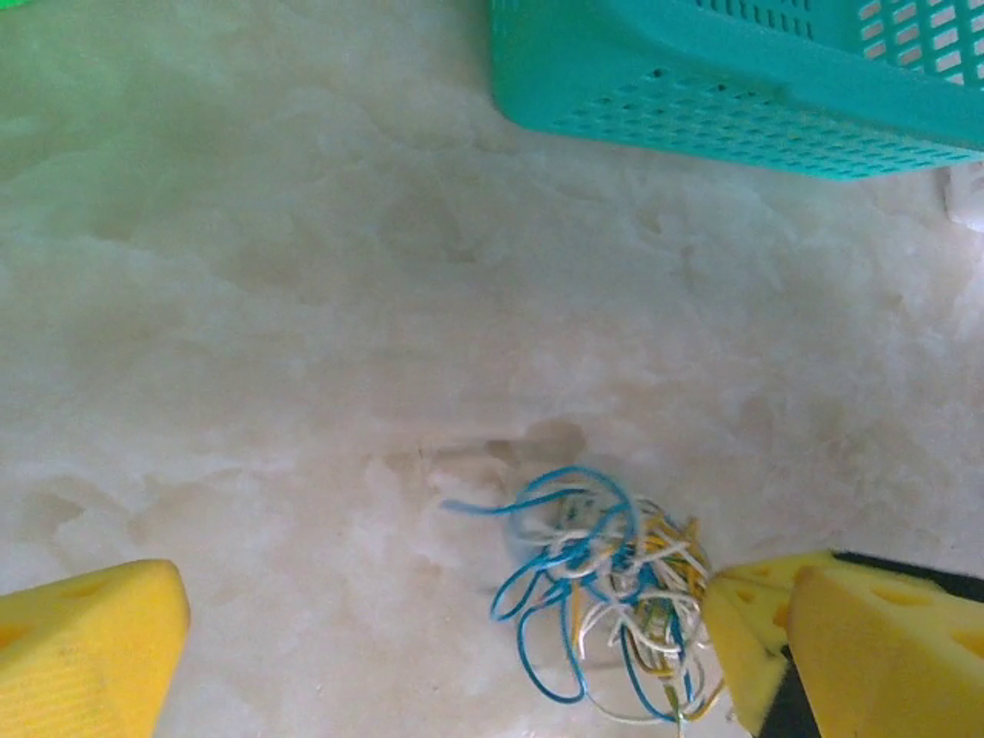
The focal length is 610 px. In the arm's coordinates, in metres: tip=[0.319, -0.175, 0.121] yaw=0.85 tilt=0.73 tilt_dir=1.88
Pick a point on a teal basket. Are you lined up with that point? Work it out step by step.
Teal basket: pixel (821, 88)
Where the gripper would land if lowered vertically: (342, 530)
Offset right in the picture: about 0.086 m
Offset up in the picture: about 0.109 m
Picture right, in the arm's axes = (cos(yaw), sin(yaw)) = (cos(0.85), sin(0.85)) = (0.660, 0.751)
Picture up, in the arm's axes = (-sin(yaw), cos(yaw)) = (-0.751, 0.660)
Move = offset right * picture right + offset up * picture up = 0.086 * (0.660, 0.751) + 0.109 * (-0.751, 0.660) = (-0.025, 0.137) m
New position = tip + move = (0.319, -0.175) + (-0.025, 0.137) = (0.294, -0.038) m
Length of the move = sqrt((-0.025)^2 + 0.137^2) = 0.139 m
Lined up (within 0.02 m)? 0.139 >= 0.02, so no
